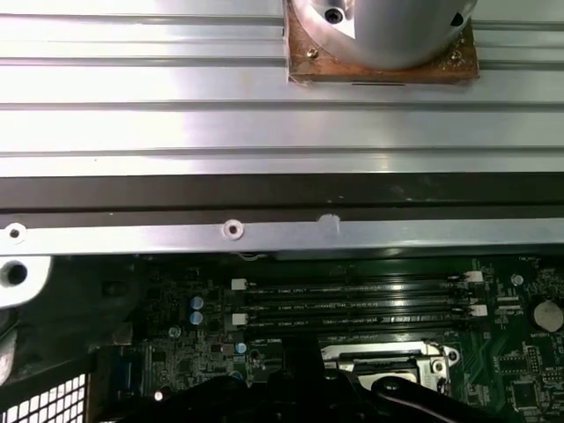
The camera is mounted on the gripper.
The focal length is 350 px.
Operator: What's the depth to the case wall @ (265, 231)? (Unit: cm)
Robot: Roughly 8.3 cm.
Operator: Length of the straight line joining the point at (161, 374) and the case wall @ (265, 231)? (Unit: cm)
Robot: Roughly 17.3 cm.
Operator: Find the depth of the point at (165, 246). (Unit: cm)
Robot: Roughly 8.1 cm.
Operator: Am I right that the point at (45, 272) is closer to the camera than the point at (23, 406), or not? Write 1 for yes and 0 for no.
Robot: 1
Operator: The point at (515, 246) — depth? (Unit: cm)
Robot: Roughly 8.9 cm.
